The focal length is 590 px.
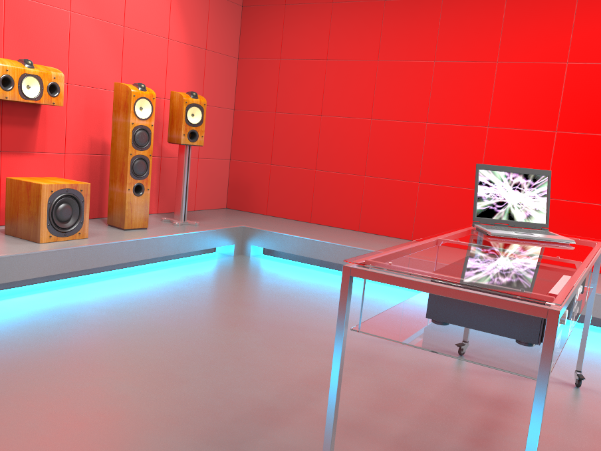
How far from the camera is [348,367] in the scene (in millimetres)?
2703

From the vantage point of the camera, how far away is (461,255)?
1.89 metres

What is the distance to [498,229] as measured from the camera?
99.0 inches

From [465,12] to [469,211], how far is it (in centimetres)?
158

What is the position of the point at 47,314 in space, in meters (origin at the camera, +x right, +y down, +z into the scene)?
(-1.30, 0.46, 3.01)

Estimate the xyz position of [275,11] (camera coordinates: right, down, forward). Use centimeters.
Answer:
(-24, -202, 559)

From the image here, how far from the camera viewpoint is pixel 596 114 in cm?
431

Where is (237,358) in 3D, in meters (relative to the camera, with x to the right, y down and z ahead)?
(-0.29, 0.60, 2.68)

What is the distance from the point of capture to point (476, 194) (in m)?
2.66

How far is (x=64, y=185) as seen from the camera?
3.58 metres

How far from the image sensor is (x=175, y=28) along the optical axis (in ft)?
16.5

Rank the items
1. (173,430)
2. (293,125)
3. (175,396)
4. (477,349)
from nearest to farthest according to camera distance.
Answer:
(477,349) < (173,430) < (175,396) < (293,125)

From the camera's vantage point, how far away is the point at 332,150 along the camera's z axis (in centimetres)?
540

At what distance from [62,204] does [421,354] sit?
230 cm

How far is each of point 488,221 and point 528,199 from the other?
206 millimetres

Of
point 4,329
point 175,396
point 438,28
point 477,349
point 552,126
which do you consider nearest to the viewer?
point 477,349

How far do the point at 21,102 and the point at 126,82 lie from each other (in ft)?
3.12

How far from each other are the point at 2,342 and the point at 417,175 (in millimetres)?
3491

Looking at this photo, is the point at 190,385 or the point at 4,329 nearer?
the point at 190,385

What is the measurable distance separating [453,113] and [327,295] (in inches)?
76.3

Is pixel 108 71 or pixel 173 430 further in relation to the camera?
pixel 108 71

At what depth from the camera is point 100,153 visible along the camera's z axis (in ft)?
14.9
